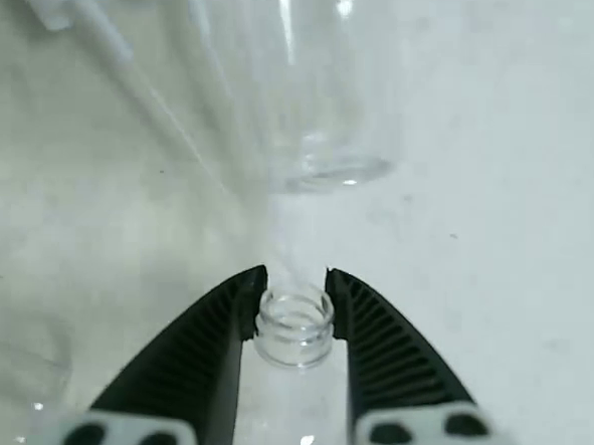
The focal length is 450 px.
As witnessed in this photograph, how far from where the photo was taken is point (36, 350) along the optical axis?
0.580 feet

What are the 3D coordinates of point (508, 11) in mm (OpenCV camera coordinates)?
(72, -72, 153)

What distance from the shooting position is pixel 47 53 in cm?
15.0

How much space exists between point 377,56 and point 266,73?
0.037 m

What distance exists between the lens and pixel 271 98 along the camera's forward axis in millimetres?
155

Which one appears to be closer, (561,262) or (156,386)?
(156,386)

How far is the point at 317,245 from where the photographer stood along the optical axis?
0.575ft

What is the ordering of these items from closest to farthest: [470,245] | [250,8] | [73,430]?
[73,430] → [250,8] → [470,245]

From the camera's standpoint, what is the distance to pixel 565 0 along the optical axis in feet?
0.508

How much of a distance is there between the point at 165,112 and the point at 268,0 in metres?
0.049

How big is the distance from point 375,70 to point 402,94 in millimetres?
13

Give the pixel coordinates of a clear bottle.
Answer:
(295, 329)

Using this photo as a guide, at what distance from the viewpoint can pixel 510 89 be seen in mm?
162

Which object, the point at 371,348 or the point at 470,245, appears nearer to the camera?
the point at 371,348

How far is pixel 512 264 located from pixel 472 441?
0.132 meters

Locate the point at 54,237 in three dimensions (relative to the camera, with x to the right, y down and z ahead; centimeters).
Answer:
(-8.8, 0.6, 16.9)

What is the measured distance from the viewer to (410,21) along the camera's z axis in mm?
149

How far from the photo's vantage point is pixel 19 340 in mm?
174
